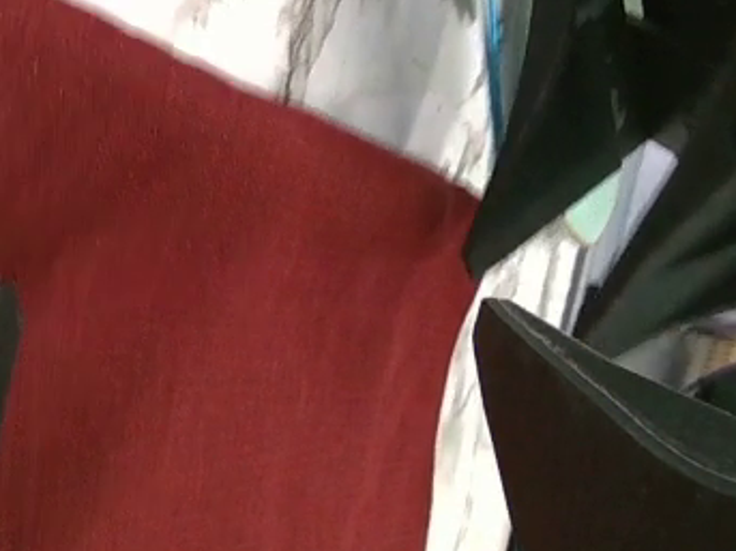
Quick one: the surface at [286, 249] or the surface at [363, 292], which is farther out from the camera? the surface at [363, 292]
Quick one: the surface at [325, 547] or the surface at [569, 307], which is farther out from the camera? the surface at [569, 307]
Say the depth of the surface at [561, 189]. 27.7 centimeters
